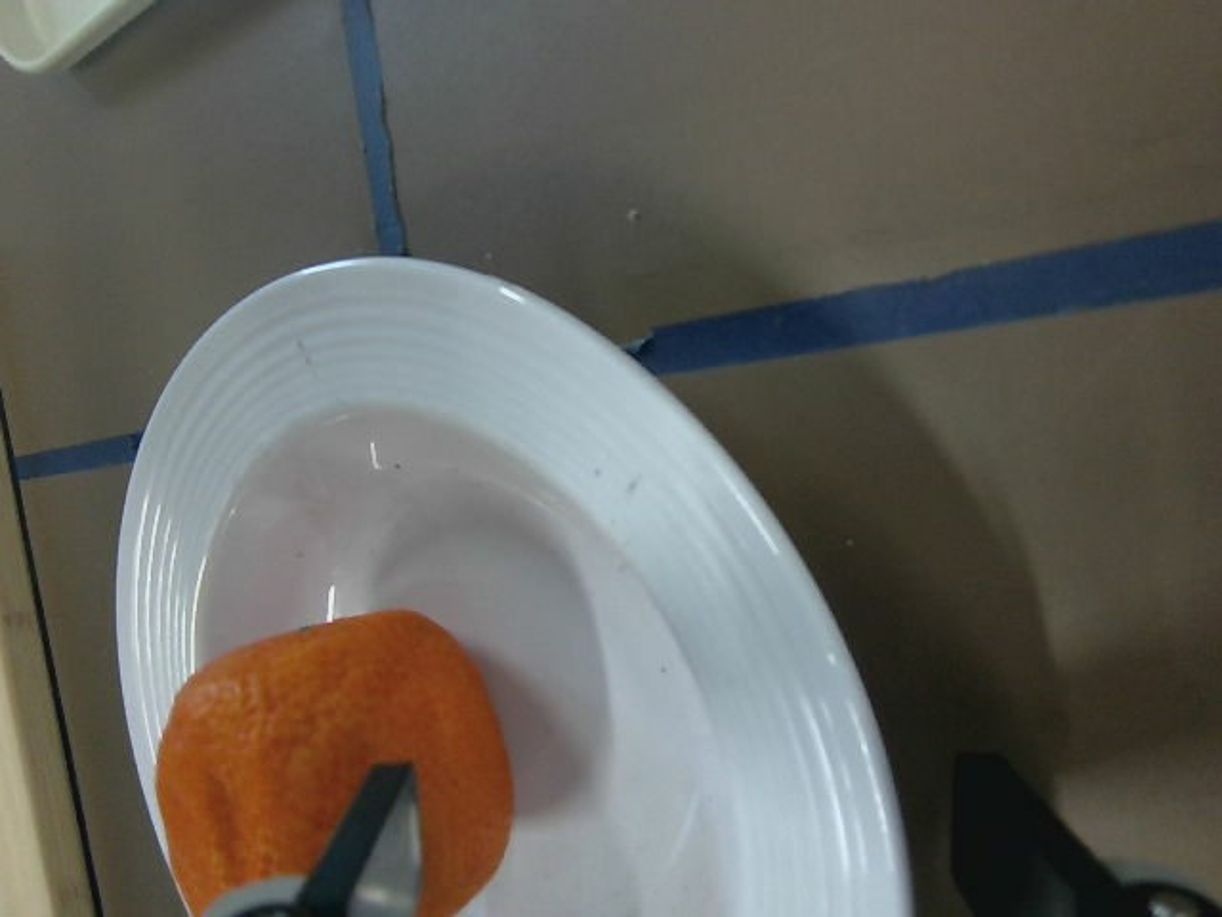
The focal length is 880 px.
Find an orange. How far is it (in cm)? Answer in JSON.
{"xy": [277, 726], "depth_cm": 16.6}
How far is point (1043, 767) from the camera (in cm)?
15.2
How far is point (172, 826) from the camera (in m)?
0.174
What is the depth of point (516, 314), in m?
0.161
